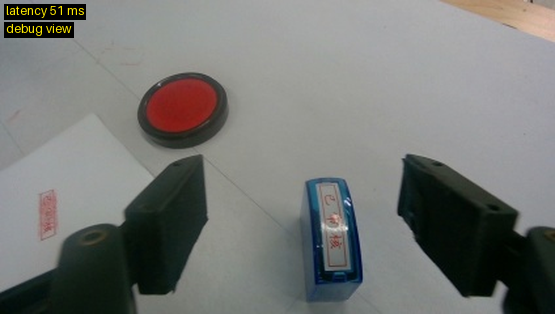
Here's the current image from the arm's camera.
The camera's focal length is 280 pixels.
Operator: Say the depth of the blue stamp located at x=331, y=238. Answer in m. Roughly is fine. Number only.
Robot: 0.11
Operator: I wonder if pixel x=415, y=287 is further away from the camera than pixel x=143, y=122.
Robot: no
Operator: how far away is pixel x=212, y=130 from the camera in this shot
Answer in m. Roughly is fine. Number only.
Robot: 0.21
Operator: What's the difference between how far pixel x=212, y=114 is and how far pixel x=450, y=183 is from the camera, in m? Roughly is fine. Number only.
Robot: 0.13
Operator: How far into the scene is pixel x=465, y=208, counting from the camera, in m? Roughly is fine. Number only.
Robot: 0.07
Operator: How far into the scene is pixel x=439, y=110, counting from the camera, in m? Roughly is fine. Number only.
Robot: 0.22
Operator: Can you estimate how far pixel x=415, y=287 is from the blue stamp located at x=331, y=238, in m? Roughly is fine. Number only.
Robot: 0.08
